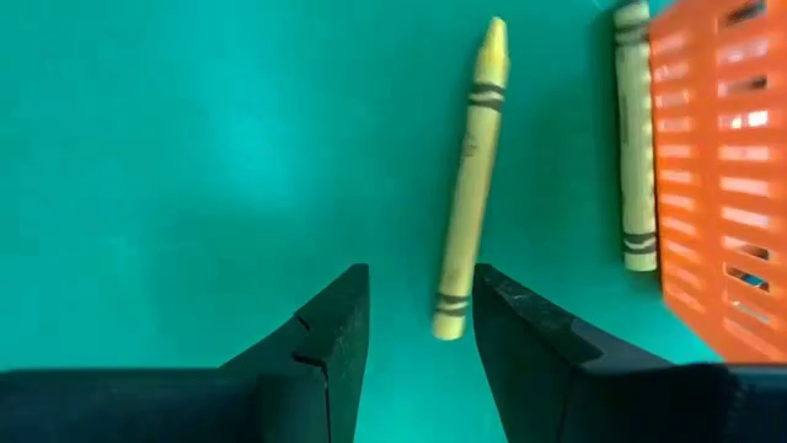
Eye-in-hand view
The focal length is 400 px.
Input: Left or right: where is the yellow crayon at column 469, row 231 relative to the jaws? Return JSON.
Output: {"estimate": "right"}
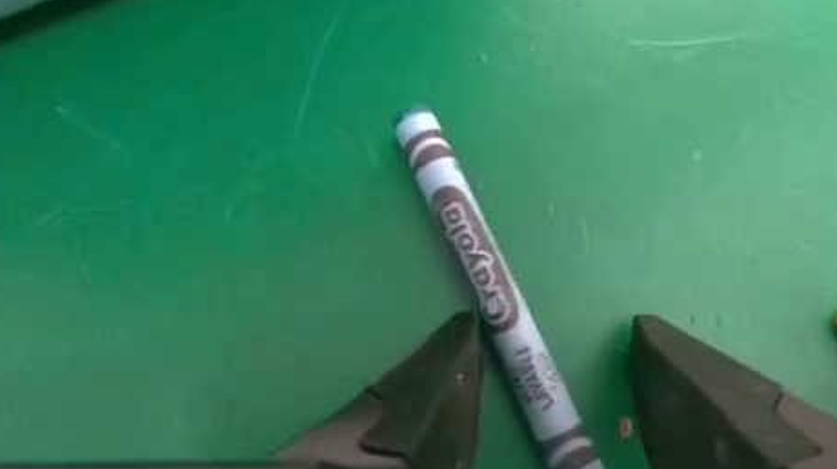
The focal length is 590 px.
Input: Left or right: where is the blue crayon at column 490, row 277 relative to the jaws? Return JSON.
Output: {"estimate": "left"}
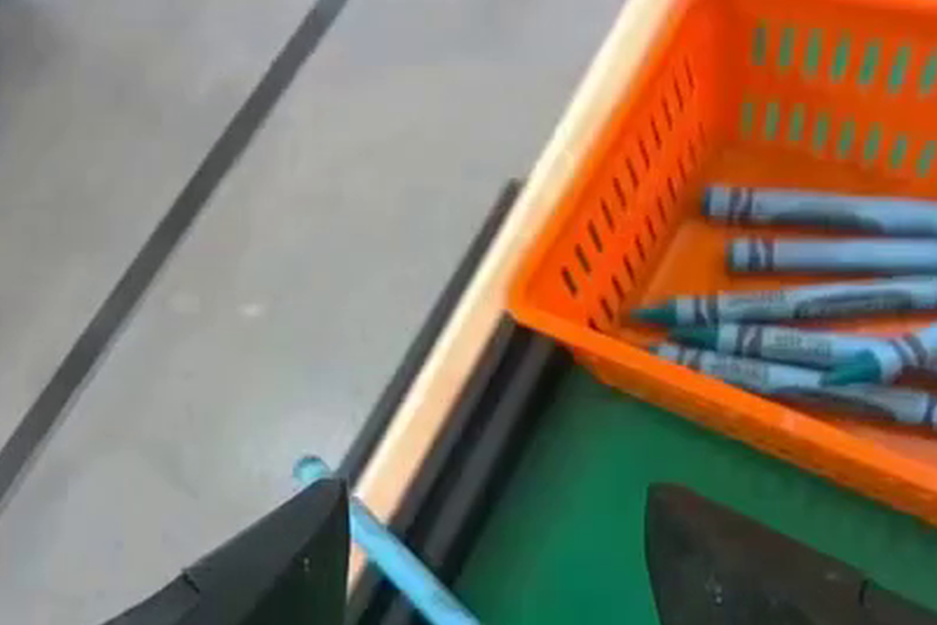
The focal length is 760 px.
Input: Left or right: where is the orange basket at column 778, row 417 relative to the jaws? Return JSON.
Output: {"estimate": "right"}
